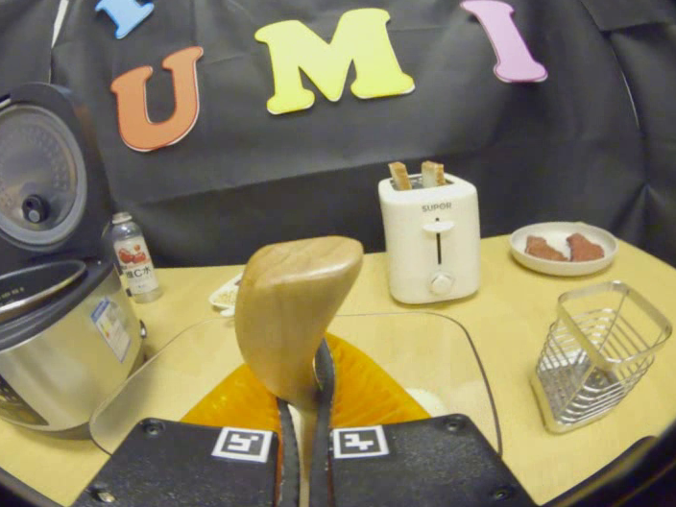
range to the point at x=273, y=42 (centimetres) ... 58
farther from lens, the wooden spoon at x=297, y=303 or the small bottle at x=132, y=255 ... small bottle
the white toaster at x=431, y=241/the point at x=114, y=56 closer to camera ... white toaster at x=431, y=241
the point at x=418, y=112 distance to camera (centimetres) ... 63
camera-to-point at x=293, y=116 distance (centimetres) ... 64
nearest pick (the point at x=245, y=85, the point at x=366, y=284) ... point at x=366, y=284
